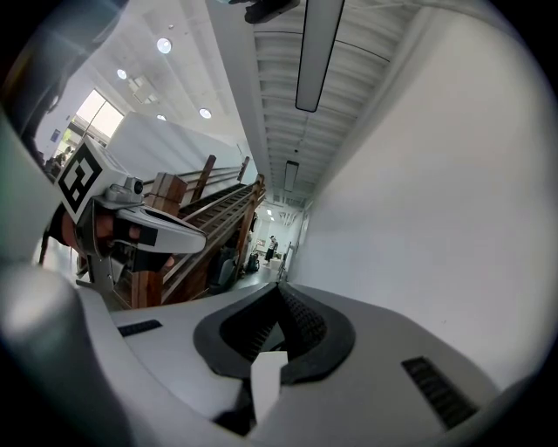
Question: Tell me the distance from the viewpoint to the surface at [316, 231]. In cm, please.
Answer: 207.0

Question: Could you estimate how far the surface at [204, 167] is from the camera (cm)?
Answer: 303.6

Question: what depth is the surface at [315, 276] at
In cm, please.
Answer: 150.7

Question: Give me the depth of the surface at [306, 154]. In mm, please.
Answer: 2076

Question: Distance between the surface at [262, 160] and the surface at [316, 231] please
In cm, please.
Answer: 159.8

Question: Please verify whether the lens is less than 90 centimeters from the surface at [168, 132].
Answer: No.

